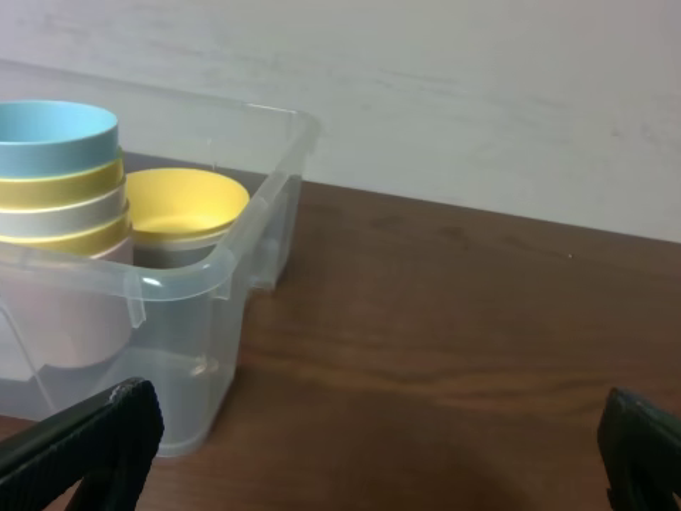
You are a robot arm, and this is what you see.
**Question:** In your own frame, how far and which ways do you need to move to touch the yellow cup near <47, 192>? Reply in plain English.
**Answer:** Using the gripper's own axes, the move from the fingertips to the yellow cup near <47, 192> is 15.4 cm left, 0.8 cm up and 13.5 cm forward.

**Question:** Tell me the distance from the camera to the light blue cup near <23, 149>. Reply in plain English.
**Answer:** The camera sees the light blue cup near <23, 149> at a depth of 20.1 cm.

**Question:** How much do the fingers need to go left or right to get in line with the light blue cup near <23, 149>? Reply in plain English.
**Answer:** The left/right gap between the gripper fingers and the light blue cup near <23, 149> measures 15.5 cm left.

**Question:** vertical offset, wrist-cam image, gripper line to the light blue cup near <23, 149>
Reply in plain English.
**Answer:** Viewed through the wrist-mounted camera, the light blue cup near <23, 149> is displaced vertically from the gripper's boresight by 2.9 cm up.

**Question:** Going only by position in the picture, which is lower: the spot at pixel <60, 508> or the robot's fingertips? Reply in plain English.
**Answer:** In the picture, the spot at pixel <60, 508> appears lower than the robot's fingertips.

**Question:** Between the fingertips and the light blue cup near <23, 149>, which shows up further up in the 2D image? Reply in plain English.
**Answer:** In the 2D image, the light blue cup near <23, 149> appears further up.

